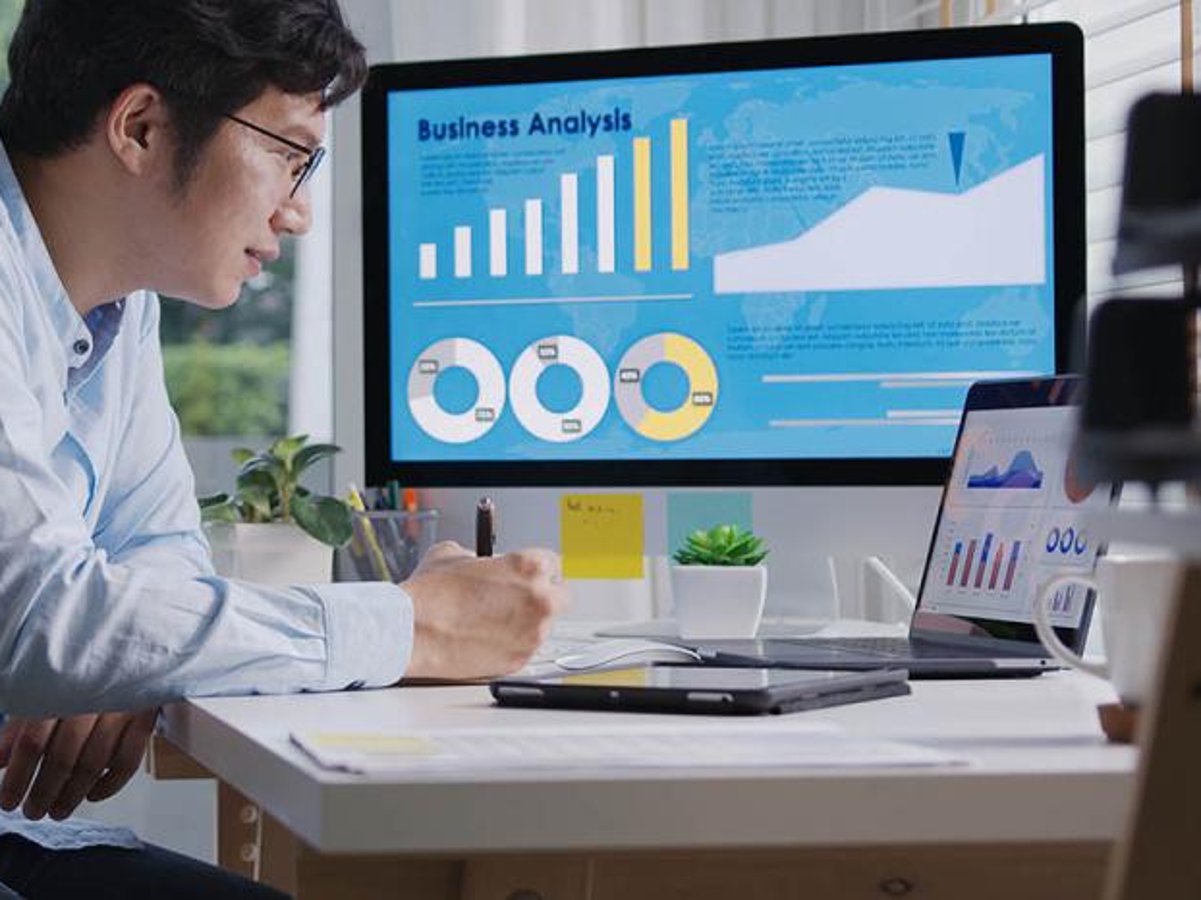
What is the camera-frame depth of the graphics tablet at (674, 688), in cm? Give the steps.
Opposite edges: (488, 691), (910, 691)
Actual span across the line of sight: about 24.5 cm
Span in pixels = 910 - 488 = 422 px
Focal length: about 2270 px
Depth = focal length * actual span / span in pixels = 2270 * 24.5 / 422 = 131.8 cm
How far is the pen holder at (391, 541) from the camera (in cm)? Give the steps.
Opposite edges: (342, 546), (436, 545)
Actual span across the line of sight: about 8.3 cm
Span in pixels = sqrt((436 - 342)^2 + (546 - 545)^2) = 94 px
Depth = focal length * actual span / span in pixels = 2270 * 8.3 / 94 = 200.4 cm
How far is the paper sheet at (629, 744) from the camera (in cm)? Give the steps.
Opposite edges: (305, 757), (937, 748)
Actual span across the line of sight: about 30.1 cm
Span in pixels = sqrt((937 - 305)^2 + (757 - 748)^2) = 632 px
Depth = focal length * actual span / span in pixels = 2270 * 30.1 / 632 = 108.1 cm
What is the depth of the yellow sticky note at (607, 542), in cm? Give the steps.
Opposite edges: (559, 535), (646, 535)
Actual span across the line of sight: about 8.2 cm
Span in pixels = 646 - 559 = 87 px
Depth = focal length * actual span / span in pixels = 2270 * 8.2 / 87 = 214.0 cm
